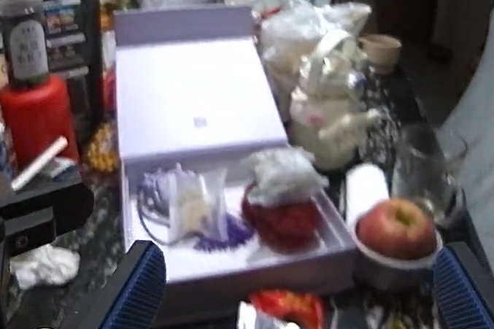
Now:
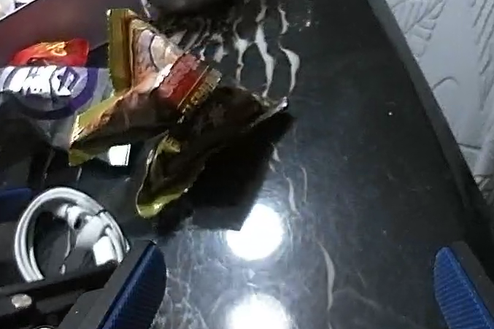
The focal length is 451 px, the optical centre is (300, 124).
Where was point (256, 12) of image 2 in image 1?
[431, 305]
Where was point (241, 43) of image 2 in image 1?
out of view
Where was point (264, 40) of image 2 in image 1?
out of view
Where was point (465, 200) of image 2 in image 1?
out of view
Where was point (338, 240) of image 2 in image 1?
out of view
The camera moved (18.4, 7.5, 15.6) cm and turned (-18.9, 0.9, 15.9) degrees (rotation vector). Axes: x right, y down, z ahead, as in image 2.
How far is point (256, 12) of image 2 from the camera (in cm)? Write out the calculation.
In image 1: (431, 305)
Lens distortion: too large to triangulate
Depth ≈ 30.4 cm
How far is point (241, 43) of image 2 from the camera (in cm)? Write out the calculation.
In image 1: out of view, so can't triangulate
Depth ≈ 27.8 cm
